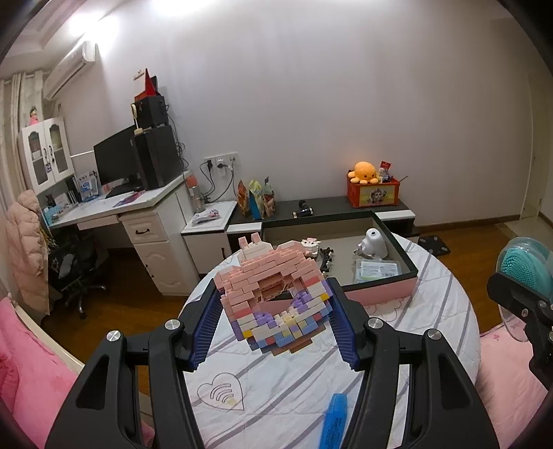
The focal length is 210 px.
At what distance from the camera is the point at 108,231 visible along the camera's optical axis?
72.01 inches

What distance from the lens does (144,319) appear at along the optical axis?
1.18m

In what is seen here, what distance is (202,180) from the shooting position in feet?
4.84

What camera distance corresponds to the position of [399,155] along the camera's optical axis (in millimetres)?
1282

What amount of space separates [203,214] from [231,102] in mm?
777

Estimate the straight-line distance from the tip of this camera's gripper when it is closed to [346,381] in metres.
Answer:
0.22

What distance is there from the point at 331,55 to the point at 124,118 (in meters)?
1.60

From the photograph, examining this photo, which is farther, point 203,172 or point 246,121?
point 203,172

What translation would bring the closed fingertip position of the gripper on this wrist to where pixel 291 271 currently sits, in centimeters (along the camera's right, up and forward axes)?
(1.0, 1.4, -3.1)

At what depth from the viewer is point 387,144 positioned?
4.122 ft

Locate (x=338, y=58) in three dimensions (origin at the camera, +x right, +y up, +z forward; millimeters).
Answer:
(428, 1080, 993)

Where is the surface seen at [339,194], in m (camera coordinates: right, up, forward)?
(0.494, 0.241, 1.474)

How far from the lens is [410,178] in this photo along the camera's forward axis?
1.35 meters

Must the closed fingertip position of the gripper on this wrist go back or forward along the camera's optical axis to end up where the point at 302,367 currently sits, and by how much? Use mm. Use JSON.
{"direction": "forward", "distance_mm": 119}

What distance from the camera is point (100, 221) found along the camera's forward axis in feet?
3.50

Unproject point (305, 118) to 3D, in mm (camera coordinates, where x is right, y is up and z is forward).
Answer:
(219, 700, 1232)

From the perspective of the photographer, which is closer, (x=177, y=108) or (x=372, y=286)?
(x=372, y=286)

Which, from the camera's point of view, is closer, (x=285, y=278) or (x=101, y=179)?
(x=285, y=278)

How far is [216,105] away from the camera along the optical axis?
3.961 feet

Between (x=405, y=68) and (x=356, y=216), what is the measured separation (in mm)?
1365

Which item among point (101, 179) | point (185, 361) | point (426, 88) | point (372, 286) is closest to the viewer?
point (185, 361)

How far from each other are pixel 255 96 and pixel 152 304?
5.226 feet

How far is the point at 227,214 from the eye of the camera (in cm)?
135.8

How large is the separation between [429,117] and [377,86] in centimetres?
47.7

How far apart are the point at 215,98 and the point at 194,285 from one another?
127.3 centimetres

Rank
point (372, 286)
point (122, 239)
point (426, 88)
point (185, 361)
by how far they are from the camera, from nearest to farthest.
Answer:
point (185, 361) → point (372, 286) → point (426, 88) → point (122, 239)

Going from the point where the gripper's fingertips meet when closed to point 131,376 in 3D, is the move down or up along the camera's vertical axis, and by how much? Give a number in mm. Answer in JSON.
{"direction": "down", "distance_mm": 24}
